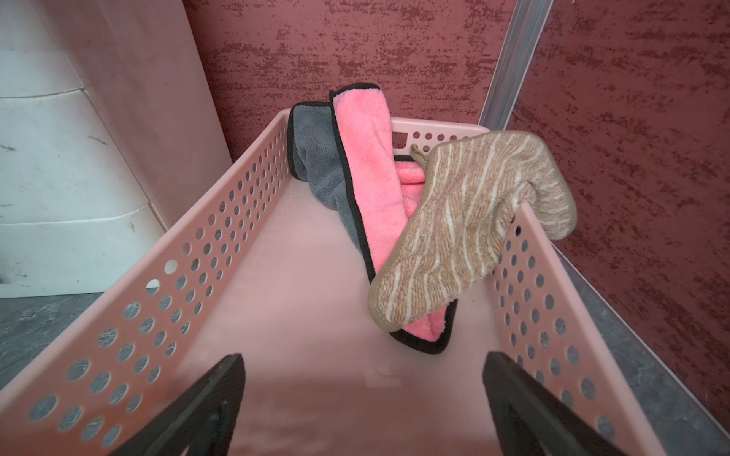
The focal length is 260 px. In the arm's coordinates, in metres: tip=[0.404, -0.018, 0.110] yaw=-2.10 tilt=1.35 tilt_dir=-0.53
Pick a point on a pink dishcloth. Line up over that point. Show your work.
Pink dishcloth: at (361, 106)
Spot straight below the gripper: (362, 446)
Offset right in the image ~ -0.003 m
Offset up in the image ~ 0.271 m
Image right, in the arm's axes = (cos(yaw), sin(yaw)) = (cos(-2.10), sin(-2.10)) = (-0.505, -0.863)
Image up, in the arm's axes = (-sin(yaw), cos(yaw)) = (0.863, -0.505)
Move = offset right * image right + offset up * image up = -0.003 * (-0.505, -0.863) + 0.271 * (0.863, -0.505) = (0.235, -0.134) m
New position = tip + move = (0.404, -0.018) + (0.235, -0.134) = (0.639, -0.152) m
Length of the move = sqrt(0.235**2 + (-0.134)**2) = 0.271 m
Lined up before the move (within 0.02 m)? 0.271 >= 0.02, so no
